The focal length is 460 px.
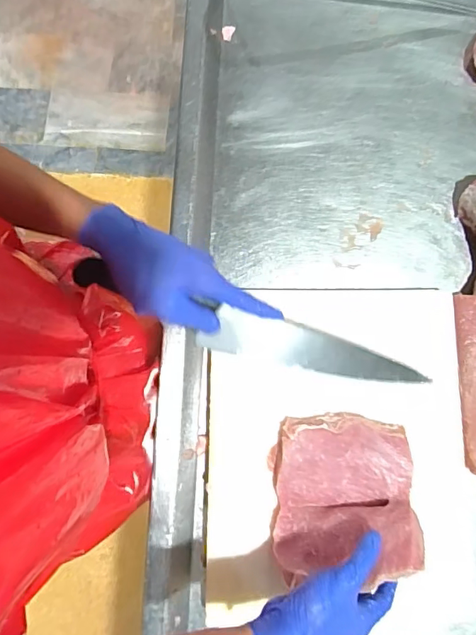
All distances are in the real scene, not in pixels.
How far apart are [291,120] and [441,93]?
217 mm

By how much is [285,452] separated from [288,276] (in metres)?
0.22

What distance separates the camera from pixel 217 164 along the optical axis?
620 millimetres

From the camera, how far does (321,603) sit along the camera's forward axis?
462 mm

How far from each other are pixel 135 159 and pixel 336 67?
1003 millimetres

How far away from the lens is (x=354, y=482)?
0.56 metres

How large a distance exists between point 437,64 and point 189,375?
1.808 ft

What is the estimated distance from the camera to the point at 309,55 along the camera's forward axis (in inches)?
24.31

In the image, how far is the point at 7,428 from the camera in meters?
0.27

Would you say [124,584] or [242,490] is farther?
[124,584]

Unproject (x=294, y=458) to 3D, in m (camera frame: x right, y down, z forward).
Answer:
(0.065, 0.156, 0.550)

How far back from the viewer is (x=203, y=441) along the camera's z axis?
1.974 ft

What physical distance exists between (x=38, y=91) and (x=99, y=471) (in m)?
1.51

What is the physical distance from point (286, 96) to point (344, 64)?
0.323 feet

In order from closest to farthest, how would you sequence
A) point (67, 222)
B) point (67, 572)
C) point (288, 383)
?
point (67, 222), point (288, 383), point (67, 572)

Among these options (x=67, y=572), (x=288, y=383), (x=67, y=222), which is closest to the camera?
(x=67, y=222)

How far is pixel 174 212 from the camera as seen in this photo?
59.5cm

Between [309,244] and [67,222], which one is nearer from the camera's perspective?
[67,222]

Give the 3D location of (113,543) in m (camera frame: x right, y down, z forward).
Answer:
(-0.329, 0.589, 1.347)

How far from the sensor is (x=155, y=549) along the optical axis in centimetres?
58.9

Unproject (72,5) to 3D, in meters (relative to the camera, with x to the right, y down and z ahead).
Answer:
(-0.588, -1.103, 1.532)

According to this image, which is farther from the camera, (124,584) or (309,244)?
(124,584)

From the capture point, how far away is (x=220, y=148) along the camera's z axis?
616 millimetres
